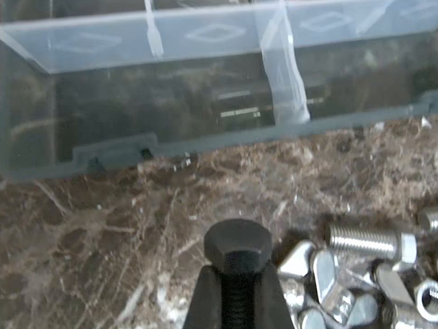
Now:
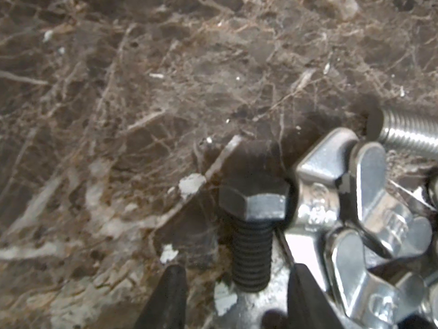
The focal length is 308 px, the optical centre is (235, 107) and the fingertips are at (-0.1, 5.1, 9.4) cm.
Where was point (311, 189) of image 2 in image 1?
[286, 283]
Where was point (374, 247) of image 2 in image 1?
[331, 319]
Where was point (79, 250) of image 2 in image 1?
out of view
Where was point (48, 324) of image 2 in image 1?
out of view
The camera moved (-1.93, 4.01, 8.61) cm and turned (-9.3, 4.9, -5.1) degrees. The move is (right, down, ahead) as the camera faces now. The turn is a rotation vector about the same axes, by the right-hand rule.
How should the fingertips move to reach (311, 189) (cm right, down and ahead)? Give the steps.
Same point in image 1: (286, 283)
Lens distortion: small
With the camera's turn undone = (286, 283) rotated by (9.3, -4.9, 5.1) degrees = (244, 223)
Shift in x = 244 - 311 = -67 px
Pixels from centre = 244 - 235 = 9 px
Depth = (focal length * move right - pixels from centre * move ahead) / shift = (308 * (-1.93) - 9 * 8.61) / (-67) = (-594.44 - 77.49) / (-67) = -671.93 / (-67) = 10.0 cm
Right of the camera: about 2.5 cm
Down from the camera: about 2.5 cm
From the fingertips = (right, down, depth) - fingertips = (2.5, 2.5, 10.0) - (-0.1, 5.1, 9.4) = (2.6, -2.6, 0.6) cm
If I closed now, would that point be between the fingertips? no
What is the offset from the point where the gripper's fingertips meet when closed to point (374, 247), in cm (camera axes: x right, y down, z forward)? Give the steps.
Same point in image 1: (331, 319)
Lens distortion: small
With the camera's turn undone = (331, 319) rotated by (9.3, -4.9, 5.1) degrees = (281, 255)
Shift in x = 281 - 374 = -93 px
Pixels from centre = 281 - 235 = 46 px
Depth = (focal length * move right - pixels from centre * move ahead) / shift = (308 * (-1.93) - 46 * 8.61) / (-93) = (-594.44 - 396.06) / (-93) = -990.5 / (-93) = 10.7 cm
Right of the camera: about 4.8 cm
Down from the camera: about 4.5 cm
From the fingertips = (right, down, depth) - fingertips = (4.8, 4.5, 10.7) - (-0.1, 5.1, 9.4) = (4.9, -0.6, 1.3) cm
If I closed now, would that point be between the fingertips? maybe
